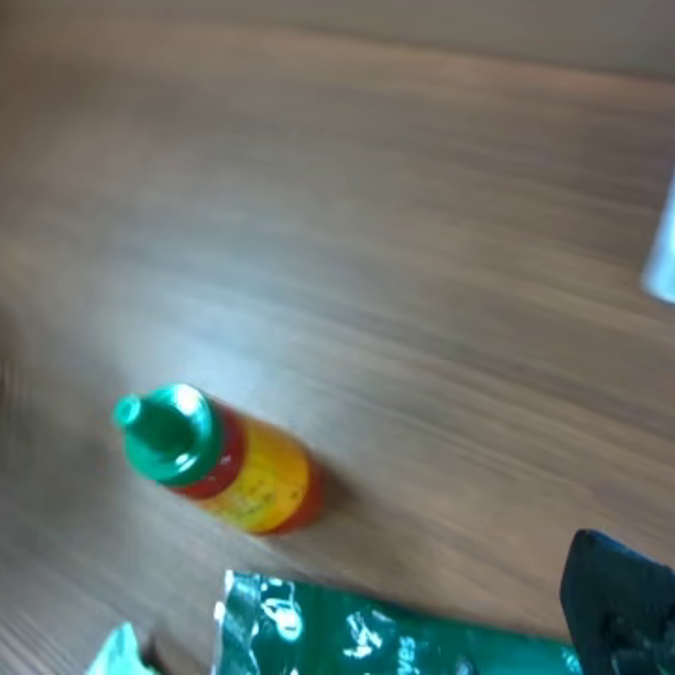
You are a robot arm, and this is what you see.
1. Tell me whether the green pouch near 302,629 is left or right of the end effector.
right
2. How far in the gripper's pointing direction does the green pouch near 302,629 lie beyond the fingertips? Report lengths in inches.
6.4in
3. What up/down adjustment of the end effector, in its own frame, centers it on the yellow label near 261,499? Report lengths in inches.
down by 4.7in
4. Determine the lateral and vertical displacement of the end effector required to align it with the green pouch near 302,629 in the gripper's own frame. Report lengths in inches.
right by 0.7in and down by 8.3in
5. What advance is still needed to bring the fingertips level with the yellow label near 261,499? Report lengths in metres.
0.160m
